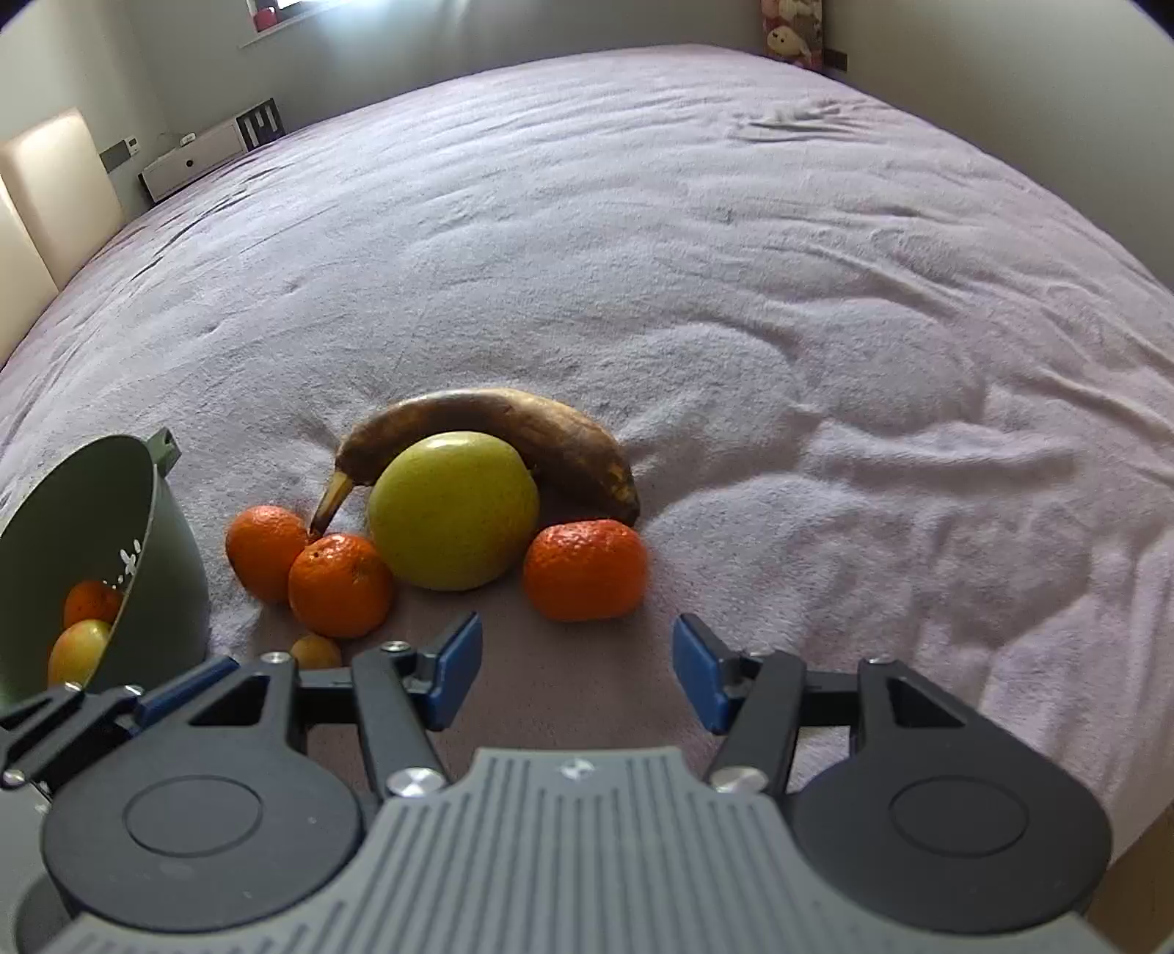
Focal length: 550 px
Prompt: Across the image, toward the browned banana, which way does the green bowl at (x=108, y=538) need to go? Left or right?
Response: right

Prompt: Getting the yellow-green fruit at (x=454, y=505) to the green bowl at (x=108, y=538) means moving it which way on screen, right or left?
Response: left

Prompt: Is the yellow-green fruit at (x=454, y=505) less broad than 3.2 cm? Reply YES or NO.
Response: NO

